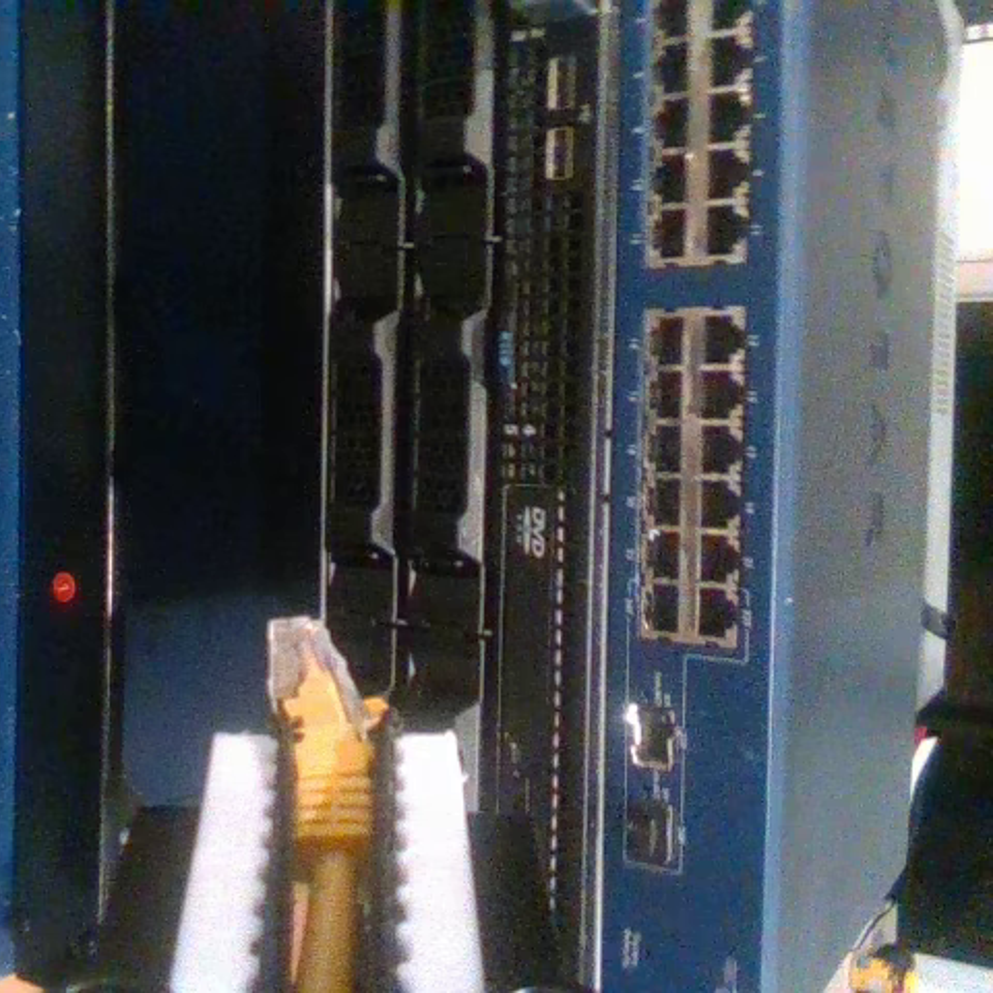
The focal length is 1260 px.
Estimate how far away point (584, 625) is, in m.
0.340
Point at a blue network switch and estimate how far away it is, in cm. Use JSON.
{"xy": [783, 253], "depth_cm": 32.1}
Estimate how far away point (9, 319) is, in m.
0.442
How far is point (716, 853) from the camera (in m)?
0.334
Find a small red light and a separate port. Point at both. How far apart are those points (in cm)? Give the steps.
Small red light: at (63, 588), depth ≈ 45.4 cm
Separate port: at (650, 818), depth ≈ 34.2 cm
Difference in the image plane ≈ 19.2 cm
Depth difference = 45.4 - 34.2 = 11.2 cm
Distance = √(difference in the image plane² + depth difference²) = √(19.2² + 11.2²) = 22.2 cm
